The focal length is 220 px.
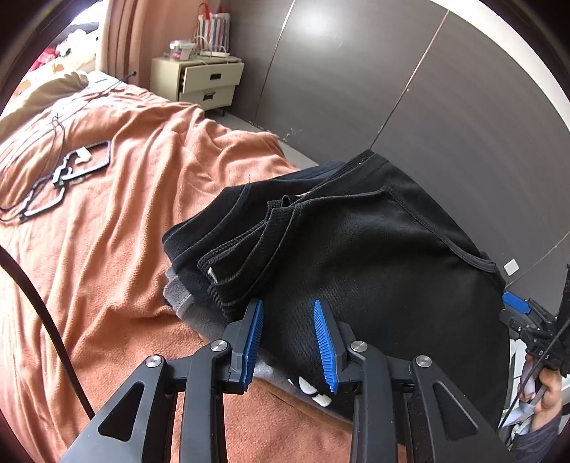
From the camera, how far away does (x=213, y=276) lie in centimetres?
11.4

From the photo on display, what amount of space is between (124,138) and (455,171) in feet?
3.649

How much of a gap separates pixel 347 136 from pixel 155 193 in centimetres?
96.7

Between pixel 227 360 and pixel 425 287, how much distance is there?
161 millimetres

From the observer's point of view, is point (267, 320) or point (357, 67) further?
point (357, 67)

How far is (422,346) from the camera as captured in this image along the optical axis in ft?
0.404

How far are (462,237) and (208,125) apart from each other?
412mm

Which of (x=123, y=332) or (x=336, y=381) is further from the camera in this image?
(x=123, y=332)

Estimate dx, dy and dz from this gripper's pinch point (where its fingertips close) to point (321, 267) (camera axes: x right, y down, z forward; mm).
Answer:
(23, -21, 8)

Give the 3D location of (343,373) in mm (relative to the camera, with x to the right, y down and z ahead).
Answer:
(21, 45, 66)

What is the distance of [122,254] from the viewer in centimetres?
17.2

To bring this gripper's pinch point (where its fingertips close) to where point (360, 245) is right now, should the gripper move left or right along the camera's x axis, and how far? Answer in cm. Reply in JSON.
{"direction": "right", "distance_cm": 5.5}

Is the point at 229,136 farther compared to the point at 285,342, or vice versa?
the point at 229,136

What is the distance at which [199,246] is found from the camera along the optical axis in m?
0.135

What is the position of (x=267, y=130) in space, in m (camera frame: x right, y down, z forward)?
(-0.104, -0.681, 1.159)

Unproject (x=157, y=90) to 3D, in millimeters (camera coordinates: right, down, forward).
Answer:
(-700, -846, 811)

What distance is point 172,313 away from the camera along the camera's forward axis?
0.159 m

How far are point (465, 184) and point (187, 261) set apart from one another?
3.507 feet

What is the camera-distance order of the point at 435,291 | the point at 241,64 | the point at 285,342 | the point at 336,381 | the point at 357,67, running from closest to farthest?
the point at 336,381
the point at 285,342
the point at 435,291
the point at 357,67
the point at 241,64

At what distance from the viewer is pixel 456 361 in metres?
0.117

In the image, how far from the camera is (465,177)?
2.229ft

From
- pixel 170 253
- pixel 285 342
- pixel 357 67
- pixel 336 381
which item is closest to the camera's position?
pixel 336 381

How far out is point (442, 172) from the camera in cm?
74.3

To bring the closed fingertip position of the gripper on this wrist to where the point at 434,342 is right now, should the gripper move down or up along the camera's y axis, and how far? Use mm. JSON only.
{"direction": "down", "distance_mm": 39}

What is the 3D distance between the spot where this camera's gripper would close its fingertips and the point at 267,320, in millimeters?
18

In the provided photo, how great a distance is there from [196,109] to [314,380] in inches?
18.32

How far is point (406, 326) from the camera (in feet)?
0.429
